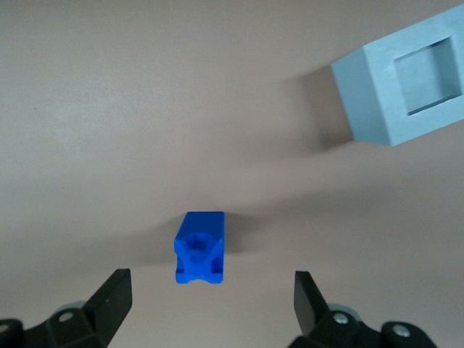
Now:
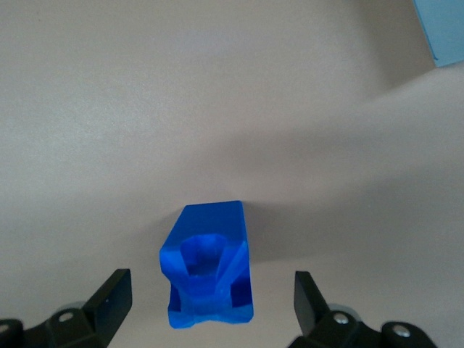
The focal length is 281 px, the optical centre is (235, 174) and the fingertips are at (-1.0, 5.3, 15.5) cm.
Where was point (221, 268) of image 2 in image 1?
[207, 252]
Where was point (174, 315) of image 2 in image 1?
[179, 275]
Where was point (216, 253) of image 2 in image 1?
[205, 244]
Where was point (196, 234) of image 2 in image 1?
[194, 232]
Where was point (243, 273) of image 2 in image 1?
[218, 256]
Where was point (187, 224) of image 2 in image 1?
[189, 224]
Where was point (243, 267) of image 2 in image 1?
[219, 253]
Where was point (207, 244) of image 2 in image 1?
[200, 238]
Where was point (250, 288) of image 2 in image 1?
[222, 265]
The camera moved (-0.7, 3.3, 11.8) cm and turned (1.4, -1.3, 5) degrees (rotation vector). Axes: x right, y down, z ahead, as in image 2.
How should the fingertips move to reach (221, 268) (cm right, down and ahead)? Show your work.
In image 1: (207, 252)
Lens distortion: small
Corrected for the turn = (207, 252) rotated by (-1.4, 1.3, -5) degrees = (220, 261)
Shift in y = 261 − 268 = -7 px, too small to triangulate
Estimated depth ≈ 13.3 cm
Right of the camera = (x − centre x) × depth / focal length = (221 − 235) × 13.3 / 281 = -0.7 cm
Down from the camera = (y − centre y) × depth / focal length = (268 − 174) × 13.3 / 281 = 4.4 cm
Offset = (right, down, depth) − fingertips = (-0.7, 4.4, 13.3) − (-1.0, 5.3, 15.5) = (0.3, -0.9, -2.2) cm
Between the fingers? maybe
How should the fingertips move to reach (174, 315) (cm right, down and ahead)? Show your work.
In image 1: (179, 275)
Lens distortion: small
Corrected for the turn = (179, 275) rotated by (-1.4, 1.3, -5) degrees = (194, 287)
Shift in y = 287 − 315 = -28 px
Pixels from centre = 287 − 174 = 113 px
Depth = (focal length × move down − pixels from centre × move ahead) / shift = (281 × 3.3 − 113 × 11.8) / (-28) = (927.3 − 1333.4) / (-28) = -406.1 / (-28) = 14.5 cm
Right of the camera = (x − centre x) × depth / focal length = (174 − 235) × 14.5 / 281 = -3.1 cm
Down from the camera = (y − centre y) × depth / focal length = (315 − 174) × 14.5 / 281 = 7.3 cm
Offset = (right, down, depth) − fingertips = (-3.1, 7.3, 14.5) − (-1.0, 5.3, 15.5) = (-2.1, 2.0, -1.0) cm
Between the fingers? no
